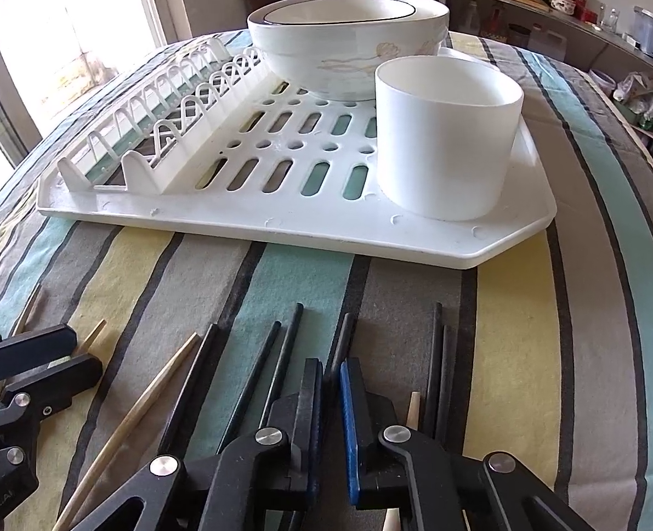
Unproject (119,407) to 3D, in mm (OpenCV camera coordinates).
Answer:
(-94, 62, 121)

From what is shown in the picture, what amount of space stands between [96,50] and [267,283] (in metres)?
3.483

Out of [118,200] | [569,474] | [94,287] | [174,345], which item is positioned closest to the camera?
[569,474]

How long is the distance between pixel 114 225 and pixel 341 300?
0.516 feet

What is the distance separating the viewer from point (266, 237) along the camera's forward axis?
0.156 metres

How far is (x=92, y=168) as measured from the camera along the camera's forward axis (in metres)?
0.220

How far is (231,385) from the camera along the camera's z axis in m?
0.126

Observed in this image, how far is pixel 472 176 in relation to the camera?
13.1 cm

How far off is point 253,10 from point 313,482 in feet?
4.920

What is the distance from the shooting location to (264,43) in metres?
0.193

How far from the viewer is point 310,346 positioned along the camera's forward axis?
0.439 ft

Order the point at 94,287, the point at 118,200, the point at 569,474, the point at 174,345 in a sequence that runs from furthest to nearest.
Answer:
1. the point at 118,200
2. the point at 94,287
3. the point at 174,345
4. the point at 569,474

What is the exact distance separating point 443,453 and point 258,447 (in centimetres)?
4.3

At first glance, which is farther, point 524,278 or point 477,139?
point 524,278

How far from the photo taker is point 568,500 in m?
0.083

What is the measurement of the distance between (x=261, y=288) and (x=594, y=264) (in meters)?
0.180

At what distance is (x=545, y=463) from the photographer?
9.5 centimetres

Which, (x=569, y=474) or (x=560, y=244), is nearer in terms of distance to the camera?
(x=569, y=474)

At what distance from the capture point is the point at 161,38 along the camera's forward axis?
2.938ft

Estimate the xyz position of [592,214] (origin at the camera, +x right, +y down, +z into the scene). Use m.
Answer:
(0.173, -0.036, 0.168)

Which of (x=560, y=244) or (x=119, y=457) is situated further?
(x=560, y=244)

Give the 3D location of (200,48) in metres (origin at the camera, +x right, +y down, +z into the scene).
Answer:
(-0.144, -0.253, 0.313)

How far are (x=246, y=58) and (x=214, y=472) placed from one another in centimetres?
36.7
